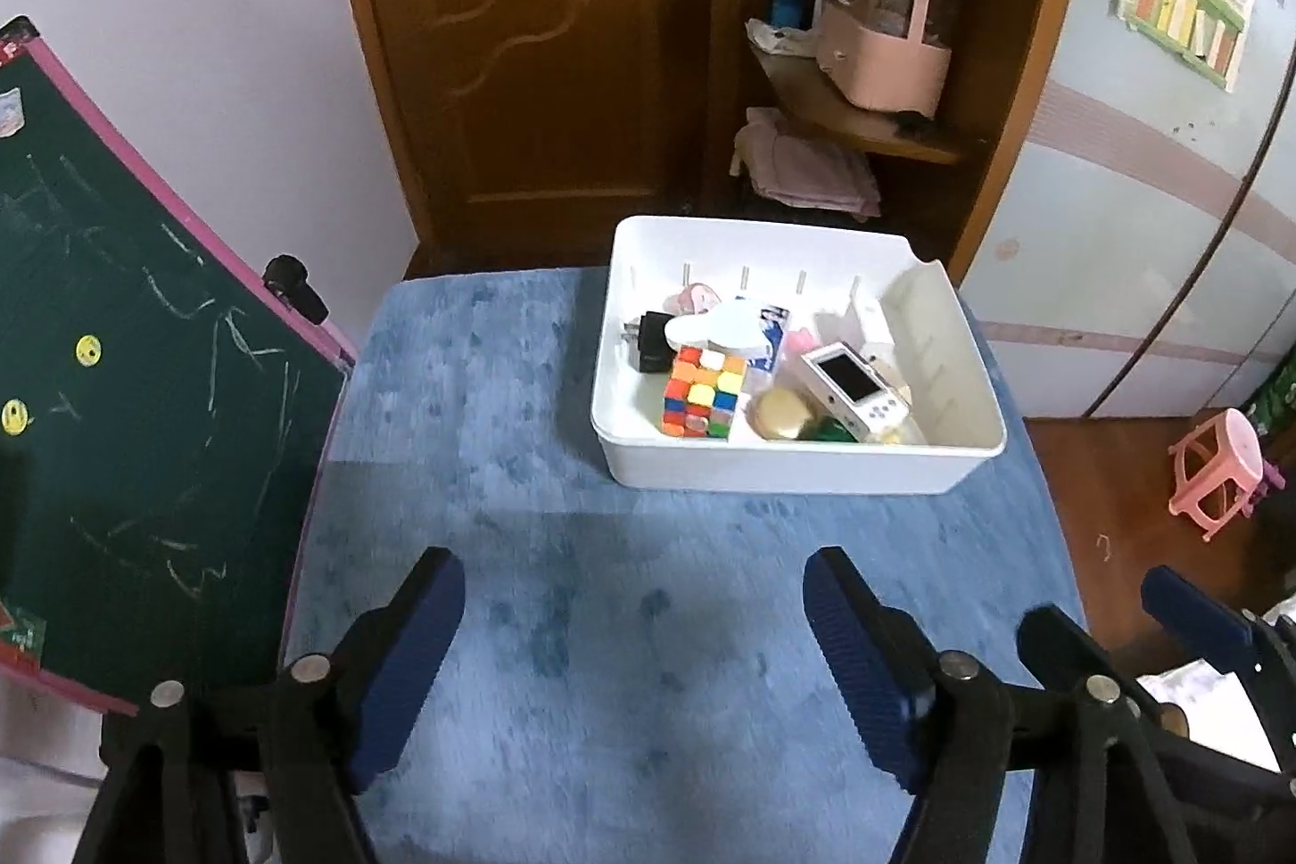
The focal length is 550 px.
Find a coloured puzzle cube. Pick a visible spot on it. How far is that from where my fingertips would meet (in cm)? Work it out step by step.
Where the fingertips would meet: at (627, 555), depth: about 13.1 cm
Coloured puzzle cube: at (704, 389), depth: about 39.8 cm
Ahead = object depth - fingertip depth = 39.8 - 13.1 = 26.7 cm
Right of the fingertips: about 5.5 cm
Down from the fingertips: about -5.2 cm
Distance = sqrt(ahead^2 + right^2 + down^2) = sqrt(26.7^2 + 5.5^2 + (-5.2)^2) = 27.8 cm
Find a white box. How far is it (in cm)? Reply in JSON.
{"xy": [807, 272], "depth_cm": 50.0}
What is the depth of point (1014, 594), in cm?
34.2
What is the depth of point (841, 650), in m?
0.087
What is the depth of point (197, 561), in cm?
38.7
